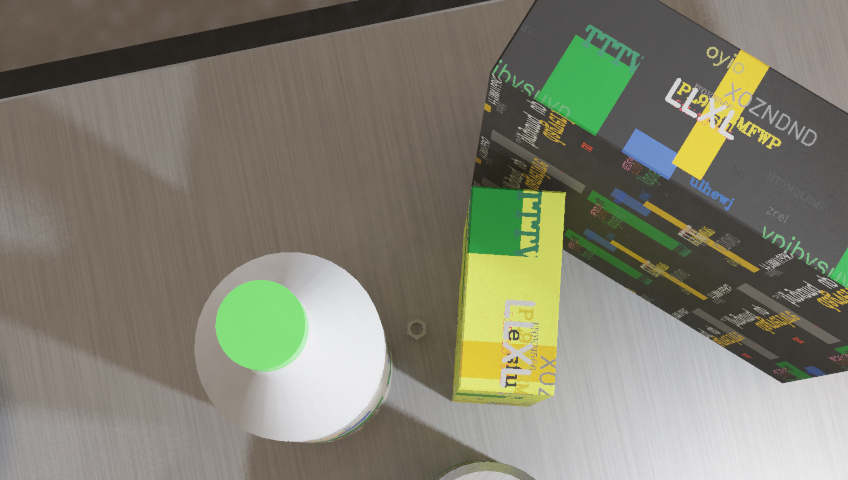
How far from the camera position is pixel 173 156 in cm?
87.3

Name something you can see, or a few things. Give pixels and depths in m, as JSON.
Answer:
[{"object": "bottle", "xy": [293, 350], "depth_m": 0.560}]

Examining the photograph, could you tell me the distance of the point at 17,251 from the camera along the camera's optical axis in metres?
0.867

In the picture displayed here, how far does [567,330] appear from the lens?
33.92 inches

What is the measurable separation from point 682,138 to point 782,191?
1.55 inches

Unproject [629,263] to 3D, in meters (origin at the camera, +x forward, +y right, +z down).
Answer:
(0.790, 0.097, 0.011)

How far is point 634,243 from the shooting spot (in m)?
0.735

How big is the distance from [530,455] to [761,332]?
0.153 meters

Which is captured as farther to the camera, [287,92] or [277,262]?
[287,92]

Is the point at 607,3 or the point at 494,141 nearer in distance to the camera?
the point at 607,3

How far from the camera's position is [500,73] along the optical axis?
591mm

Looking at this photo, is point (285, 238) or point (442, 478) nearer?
point (442, 478)

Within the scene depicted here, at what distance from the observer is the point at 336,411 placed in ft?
2.167

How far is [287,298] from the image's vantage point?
22.12 inches

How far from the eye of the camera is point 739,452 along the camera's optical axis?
2.801 ft

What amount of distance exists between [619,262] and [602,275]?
63mm

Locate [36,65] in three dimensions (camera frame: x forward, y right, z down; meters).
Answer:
(1.646, -0.380, -0.171)

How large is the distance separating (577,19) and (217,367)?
0.633 feet
